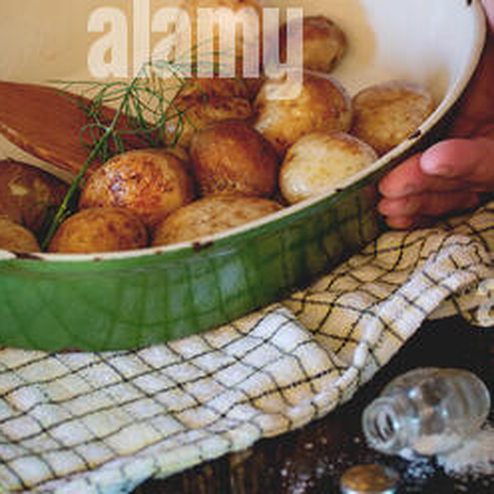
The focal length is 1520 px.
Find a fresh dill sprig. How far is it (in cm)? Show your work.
Position in the image: (126, 120)
Edge pixels: (40, 244), (216, 56)
Span in the image = √((216 − 40)² + (244 − 56)²) = 258 px
Real span ≈ 15.8 cm
Distance = focal length × real span / span in the image = 1520 × 15.8 / 258 = 93.1 cm
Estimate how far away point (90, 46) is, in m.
1.031
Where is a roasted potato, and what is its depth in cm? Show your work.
Position in the image: (212, 218)
Edge pixels: (154, 234), (279, 204)
Span in the image = √((279 − 154)² + (234 − 204)²) = 129 px
Real span ≈ 6.9 cm
Distance = focal length × real span / span in the image = 1520 × 6.9 / 129 = 81.3 cm
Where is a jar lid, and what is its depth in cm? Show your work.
Position in the image: (369, 481)
Edge pixels: (341, 483), (397, 481)
Span in the image = √((397 − 341)² + (483 − 481)²) = 56 px
Real span ≈ 2.7 cm
Distance = focal length × real span / span in the image = 1520 × 2.7 / 56 = 73.3 cm
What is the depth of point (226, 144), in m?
0.861
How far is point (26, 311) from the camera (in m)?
0.781
